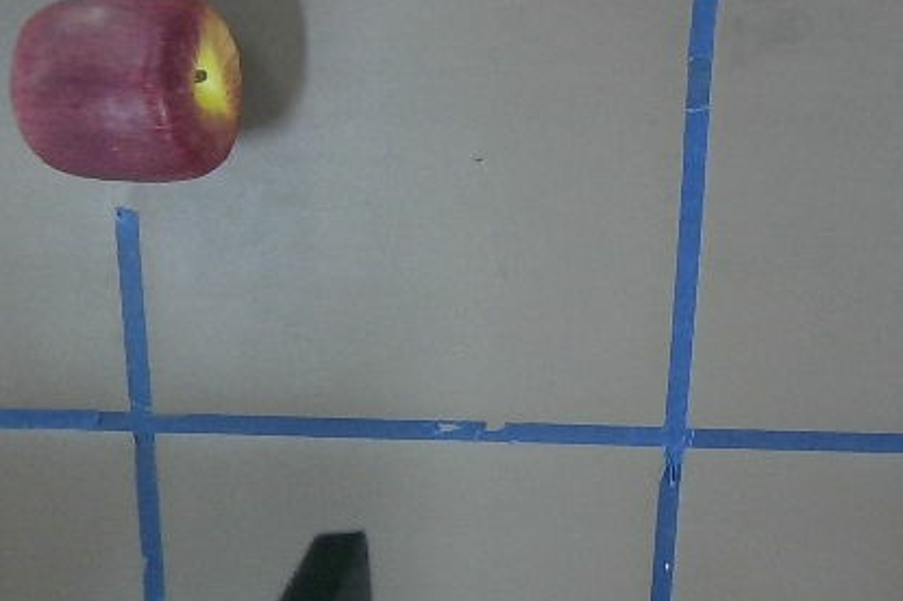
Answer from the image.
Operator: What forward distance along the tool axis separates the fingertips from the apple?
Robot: To be level with the apple, the gripper must still advance 0.206 m.
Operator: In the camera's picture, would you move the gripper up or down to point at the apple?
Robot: For pointing at the apple, the required shift in the wrist image is up.
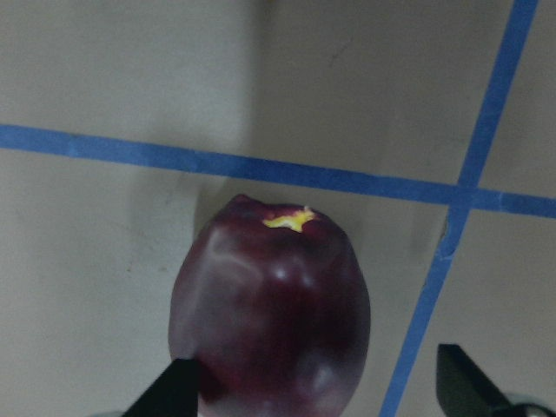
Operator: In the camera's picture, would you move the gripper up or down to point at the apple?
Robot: For pointing at the apple, the required shift in the wrist image is up.
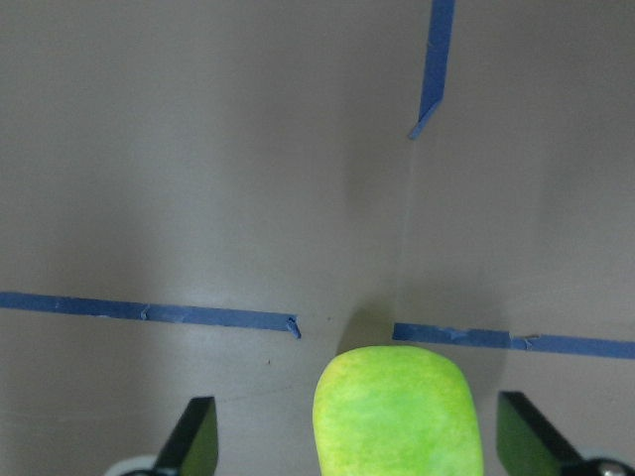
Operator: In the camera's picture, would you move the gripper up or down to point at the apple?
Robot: For pointing at the apple, the required shift in the wrist image is down.
